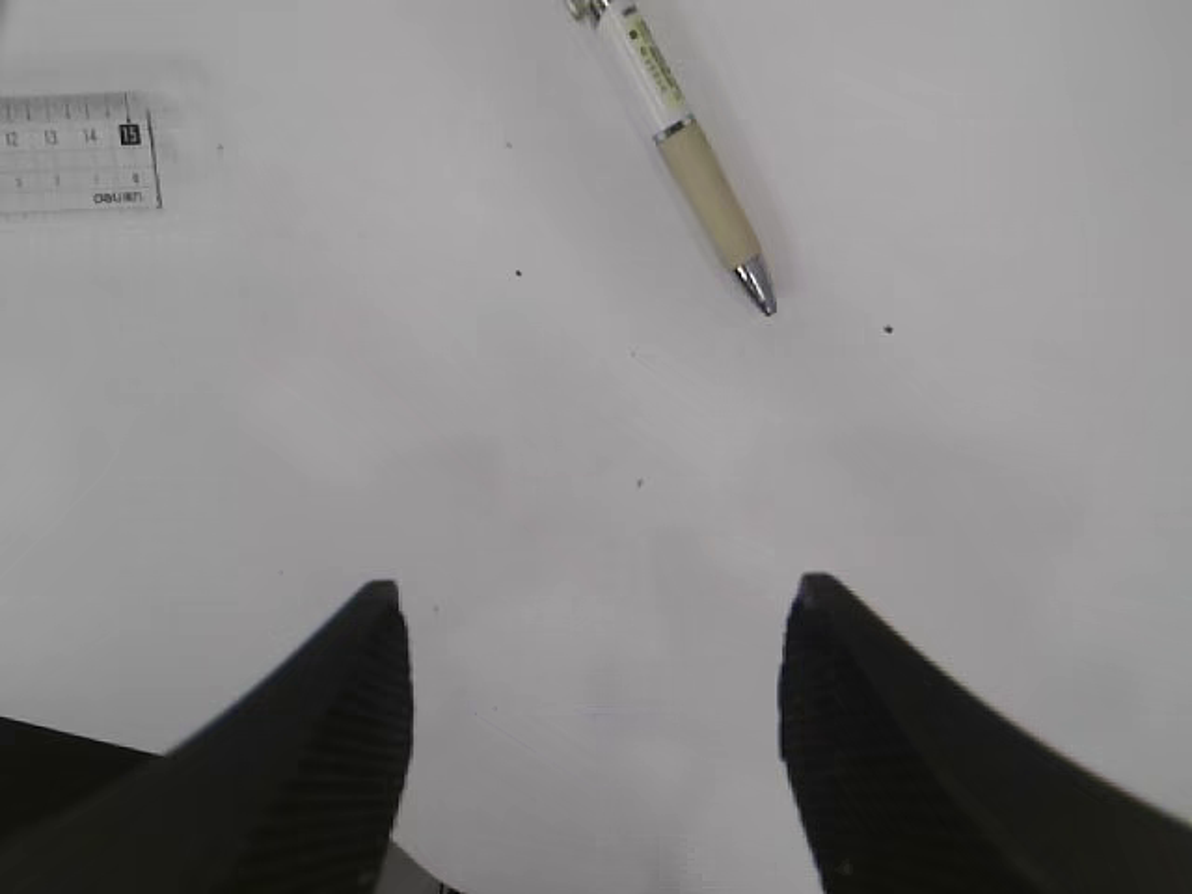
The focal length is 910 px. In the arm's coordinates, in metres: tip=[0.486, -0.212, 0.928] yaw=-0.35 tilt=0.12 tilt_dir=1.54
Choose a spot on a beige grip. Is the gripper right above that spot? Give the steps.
Beige grip: pixel (690, 153)
Going straight down, the gripper lands at: (600, 353)
Gap right in the image: about 0.021 m
Gap up in the image: about 0.052 m
Image right, in the arm's axes = (cos(yaw), sin(yaw)) = (cos(-0.35), sin(-0.35)) = (0.939, -0.343)
Image up, in the arm's axes = (-sin(yaw), cos(yaw)) = (0.343, 0.939)
Move = gap right * image right + gap up * image up = 0.021 * (0.939, -0.343) + 0.052 * (0.343, 0.939) = (0.038, 0.042) m
Target = tip + move = (0.486, -0.212) + (0.038, 0.042) = (0.524, -0.170) m
Distance to move = sqrt(0.038^2 + 0.042^2) = 0.057 m
Lined up (within 0.02 m)? 0.057 >= 0.02, so no
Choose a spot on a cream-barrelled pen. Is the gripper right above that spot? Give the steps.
Cream-barrelled pen: pixel (623, 28)
Going straight down, the gripper lands at: (600, 353)
Gap right in the image: about 0.004 m
Gap up in the image: about 0.081 m
Image right, in the arm's axes = (cos(yaw), sin(yaw)) = (cos(-0.35), sin(-0.35)) = (0.939, -0.343)
Image up, in the arm's axes = (-sin(yaw), cos(yaw)) = (0.343, 0.939)
Move = gap right * image right + gap up * image up = 0.004 * (0.939, -0.343) + 0.081 * (0.343, 0.939) = (0.032, 0.075) m
Target = tip + move = (0.486, -0.212) + (0.032, 0.075) = (0.518, -0.137) m
Distance to move = sqrt(0.032^2 + 0.075^2) = 0.082 m
Lined up (within 0.02 m)? 0.082 >= 0.02, so no
